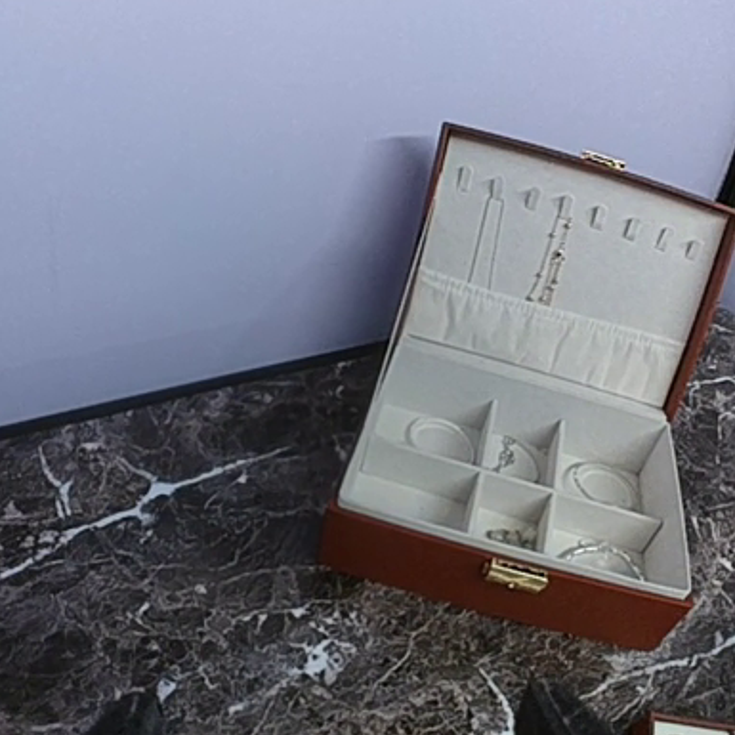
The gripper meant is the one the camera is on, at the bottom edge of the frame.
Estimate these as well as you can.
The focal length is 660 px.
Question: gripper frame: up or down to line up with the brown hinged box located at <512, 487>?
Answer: down

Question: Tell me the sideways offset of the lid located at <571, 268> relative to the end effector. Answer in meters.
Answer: 0.175 meters to the right

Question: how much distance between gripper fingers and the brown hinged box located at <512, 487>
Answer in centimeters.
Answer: about 35.9 centimeters

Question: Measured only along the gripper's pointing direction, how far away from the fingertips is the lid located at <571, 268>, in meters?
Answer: about 0.392 meters

